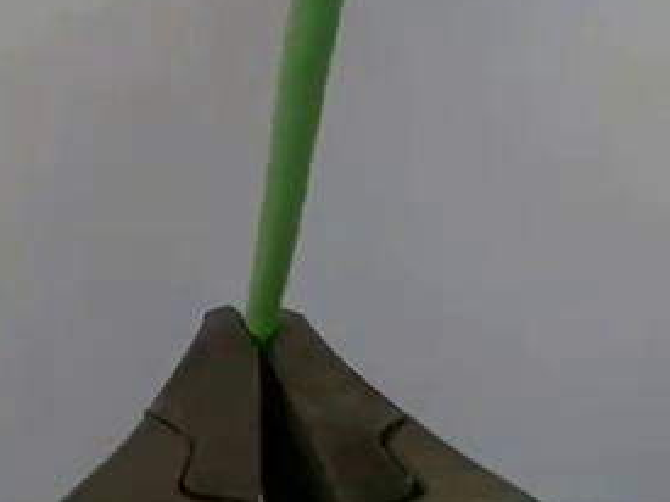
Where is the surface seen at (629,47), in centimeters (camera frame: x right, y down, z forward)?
(11.3, -8.0, 33.3)

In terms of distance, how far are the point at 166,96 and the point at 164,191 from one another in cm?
4.9

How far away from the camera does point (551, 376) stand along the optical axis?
0.750ft

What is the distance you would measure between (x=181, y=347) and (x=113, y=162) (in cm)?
7.8

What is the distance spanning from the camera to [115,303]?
8.77 inches

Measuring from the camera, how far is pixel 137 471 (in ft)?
0.205

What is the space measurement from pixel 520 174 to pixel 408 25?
0.288ft

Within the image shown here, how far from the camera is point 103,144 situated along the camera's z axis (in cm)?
26.4

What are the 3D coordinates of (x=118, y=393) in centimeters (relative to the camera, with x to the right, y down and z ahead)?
(-5.8, 3.8, 20.5)

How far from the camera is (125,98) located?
0.280 meters

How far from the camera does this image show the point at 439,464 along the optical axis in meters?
0.069

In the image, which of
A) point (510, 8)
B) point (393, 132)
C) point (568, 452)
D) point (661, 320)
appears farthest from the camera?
point (510, 8)

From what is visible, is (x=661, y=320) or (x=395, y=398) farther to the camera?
(x=661, y=320)

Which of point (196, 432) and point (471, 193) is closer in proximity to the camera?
point (196, 432)

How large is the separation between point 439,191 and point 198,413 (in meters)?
0.203

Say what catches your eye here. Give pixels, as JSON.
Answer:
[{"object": "thin stem", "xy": [261, 315]}]

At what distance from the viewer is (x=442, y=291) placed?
243mm

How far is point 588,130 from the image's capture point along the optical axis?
0.297 metres
